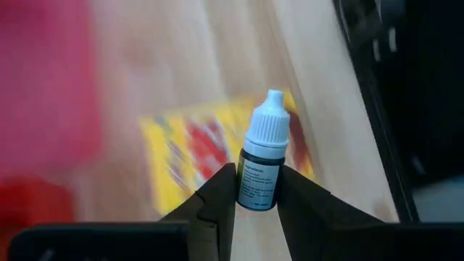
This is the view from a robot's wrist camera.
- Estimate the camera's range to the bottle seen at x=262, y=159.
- about 8.9 cm
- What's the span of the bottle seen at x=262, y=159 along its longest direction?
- about 4.9 cm
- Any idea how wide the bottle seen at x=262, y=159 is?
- about 1.6 cm
